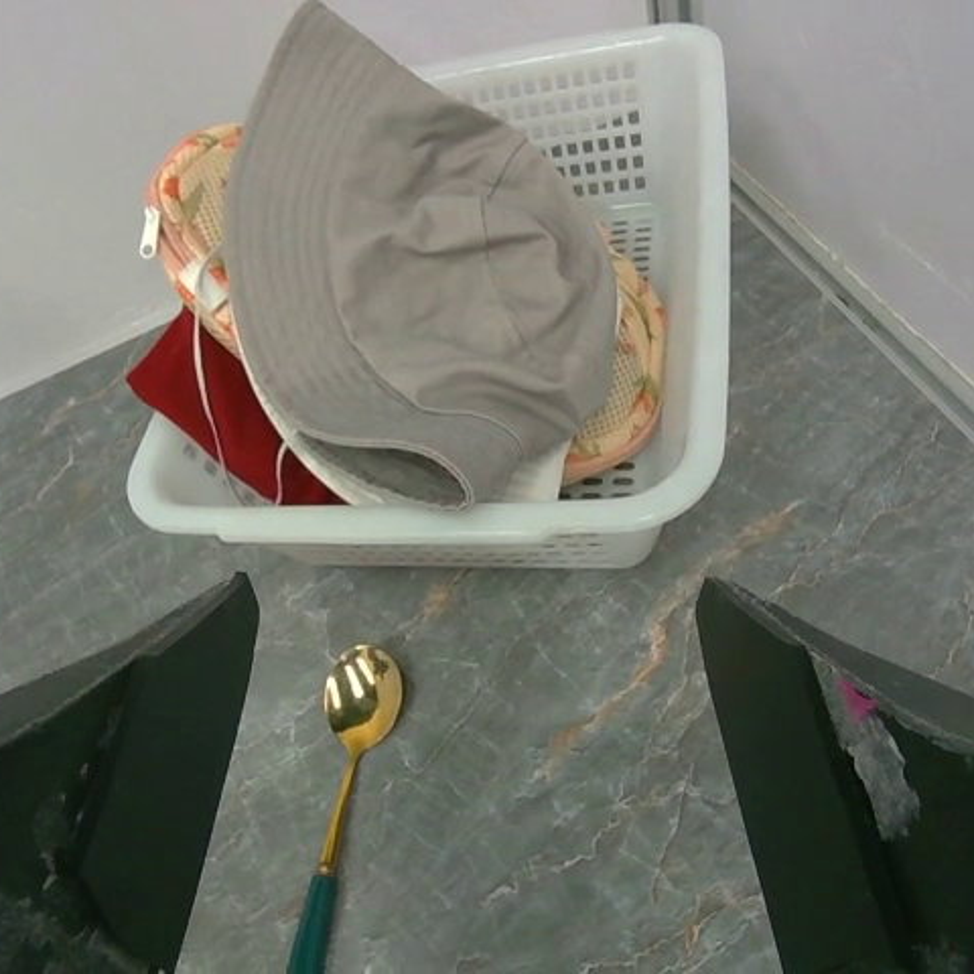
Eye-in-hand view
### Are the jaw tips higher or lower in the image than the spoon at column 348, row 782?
Higher

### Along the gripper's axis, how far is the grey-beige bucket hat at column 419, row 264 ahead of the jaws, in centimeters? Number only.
25.8

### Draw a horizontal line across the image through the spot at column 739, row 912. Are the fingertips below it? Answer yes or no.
No

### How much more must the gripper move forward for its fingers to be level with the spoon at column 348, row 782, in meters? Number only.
0.051

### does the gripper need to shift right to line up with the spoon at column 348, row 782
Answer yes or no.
No

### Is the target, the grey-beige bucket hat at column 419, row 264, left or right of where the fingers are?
left

